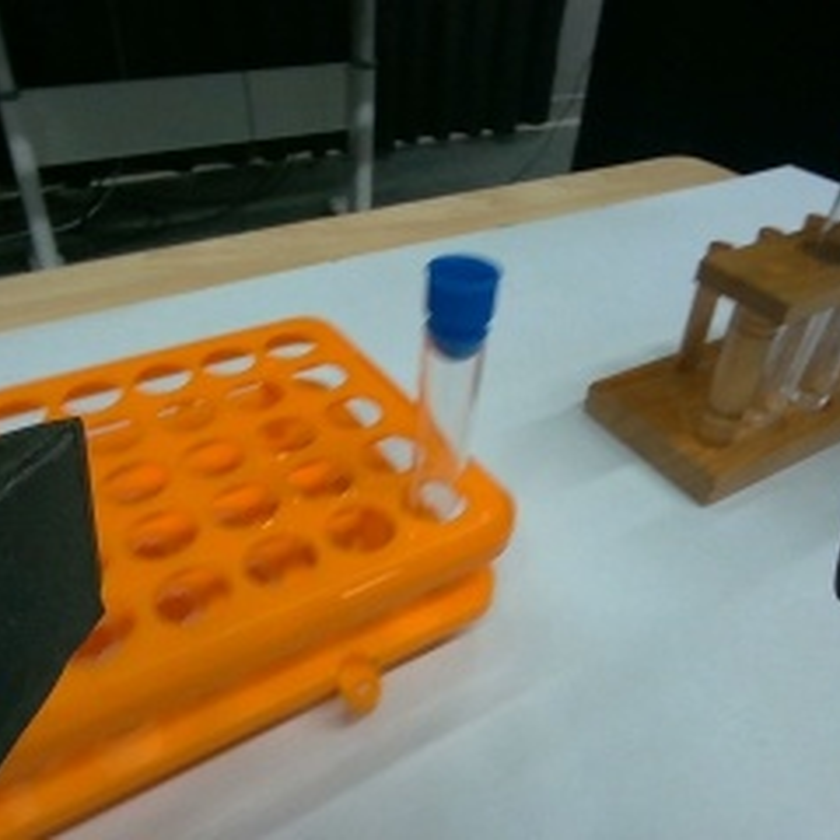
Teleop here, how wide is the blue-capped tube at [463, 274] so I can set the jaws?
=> It measures about 1.3 centimeters.
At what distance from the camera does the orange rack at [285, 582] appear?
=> Estimated at 18.4 centimeters.
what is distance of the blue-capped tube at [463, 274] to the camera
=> Its depth is about 16.5 centimeters.
